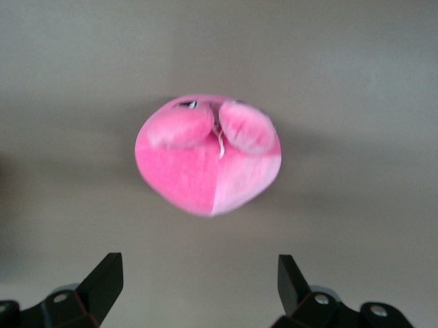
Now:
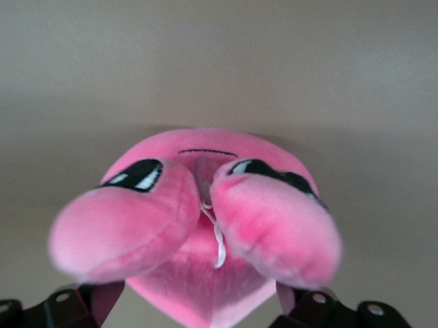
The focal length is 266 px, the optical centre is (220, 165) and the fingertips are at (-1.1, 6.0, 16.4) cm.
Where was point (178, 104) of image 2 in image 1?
[188, 82]
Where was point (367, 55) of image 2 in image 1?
[313, 52]
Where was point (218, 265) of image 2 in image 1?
[221, 155]
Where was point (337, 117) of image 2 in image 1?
[294, 94]
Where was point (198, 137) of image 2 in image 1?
[207, 96]
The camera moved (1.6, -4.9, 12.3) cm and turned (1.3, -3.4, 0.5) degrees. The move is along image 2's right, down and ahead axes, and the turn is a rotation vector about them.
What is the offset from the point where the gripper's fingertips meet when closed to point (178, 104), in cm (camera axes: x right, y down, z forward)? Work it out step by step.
Same point in image 1: (188, 82)
Lens distortion: small
Corrected for the turn = (188, 82) rotated by (-1.3, 3.4, -0.5) degrees = (203, 89)
Shift in x = 203 − 178 = 25 px
Pixels from centre = 203 − 220 = -17 px
Depth = (focal length × move right − pixels from centre × move ahead) / shift = (266 × 1.6 − (-17) × 12.3) / 25 = (425.6 − (-209.1)) / 25 = 634.7 / 25 = 25.4 cm
Right of the camera = (x − centre x) × depth / focal length = (178 − 220) × 25.4 / 266 = -4.0 cm
Down from the camera = (y − centre y) × depth / focal length = (104 − 165) × 25.4 / 266 = -5.8 cm
Offset = (right, down, depth) − fingertips = (-4.0, -5.8, 25.4) − (-1.1, 6.0, 16.4) = (-2.9, -11.8, 9.0) cm
Between the fingers? no
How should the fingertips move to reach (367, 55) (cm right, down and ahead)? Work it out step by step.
Same point in image 1: (313, 52)
Lens distortion: small
Corrected for the turn = (313, 52) rotated by (-1.3, 3.4, -0.5) degrees = (329, 56)
Shift in x = 329 − 367 = -38 px
Pixels from centre = 329 − 220 = 109 px
Depth = (focal length × move right − pixels from centre × move ahead) / shift = (266 × 1.6 − 109 × 12.3) / (-38) = (425.6 − 1340.7) / (-38) = -915.1 / (-38) = 24.1 cm
Right of the camera ≈ 13.4 cm
Down from the camera ≈ -10.1 cm
Offset = (right, down, depth) − fingertips = (13.4, -10.1, 24.1) − (-1.1, 6.0, 16.4) = (14.5, -16.1, 7.7) cm
Between the fingers? no
